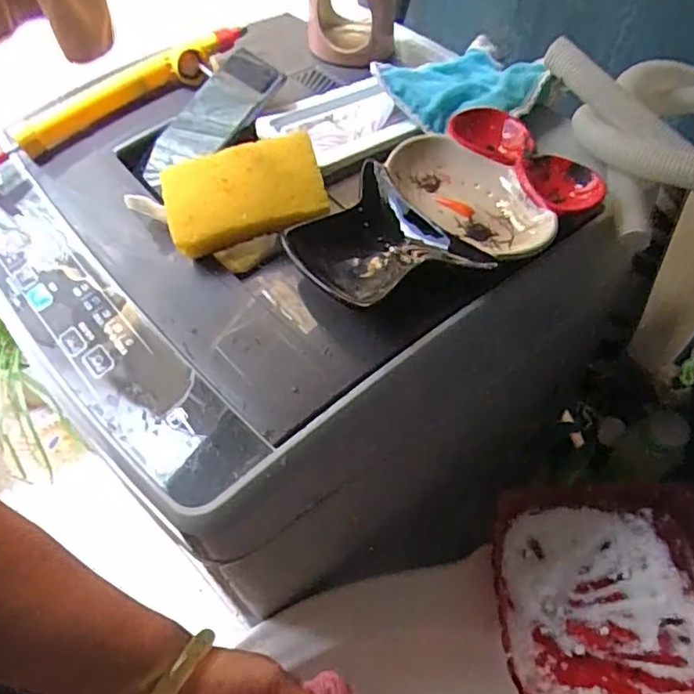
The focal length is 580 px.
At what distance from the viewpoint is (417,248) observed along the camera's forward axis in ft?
1.474

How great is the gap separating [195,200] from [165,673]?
0.350 meters

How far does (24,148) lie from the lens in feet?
2.053

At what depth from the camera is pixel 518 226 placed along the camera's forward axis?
465mm

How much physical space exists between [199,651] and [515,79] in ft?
1.917

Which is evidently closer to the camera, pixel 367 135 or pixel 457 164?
pixel 457 164

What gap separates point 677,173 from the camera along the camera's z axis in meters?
0.445

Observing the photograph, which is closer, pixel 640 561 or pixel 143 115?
pixel 640 561

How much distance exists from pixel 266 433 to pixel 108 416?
125 millimetres

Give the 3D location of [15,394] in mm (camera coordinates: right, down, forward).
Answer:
(-885, 135, 1672)

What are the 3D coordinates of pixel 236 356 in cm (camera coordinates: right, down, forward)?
(-8.0, 0.9, 44.6)

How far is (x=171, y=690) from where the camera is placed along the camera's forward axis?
372 millimetres

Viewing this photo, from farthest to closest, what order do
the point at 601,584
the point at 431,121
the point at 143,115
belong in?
the point at 143,115
the point at 431,121
the point at 601,584

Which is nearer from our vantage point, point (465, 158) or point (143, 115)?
point (465, 158)

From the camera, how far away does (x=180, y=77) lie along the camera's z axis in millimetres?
675

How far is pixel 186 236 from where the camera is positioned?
0.486 m

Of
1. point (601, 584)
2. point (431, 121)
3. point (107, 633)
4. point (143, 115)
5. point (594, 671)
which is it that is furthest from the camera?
point (143, 115)

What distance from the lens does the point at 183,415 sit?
0.426m

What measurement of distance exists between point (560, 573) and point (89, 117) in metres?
0.660

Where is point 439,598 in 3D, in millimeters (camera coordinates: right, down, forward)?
(88, 239, 525)

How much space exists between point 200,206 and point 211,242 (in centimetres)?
3.0

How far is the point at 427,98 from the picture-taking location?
1.909ft

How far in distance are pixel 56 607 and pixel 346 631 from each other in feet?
0.883
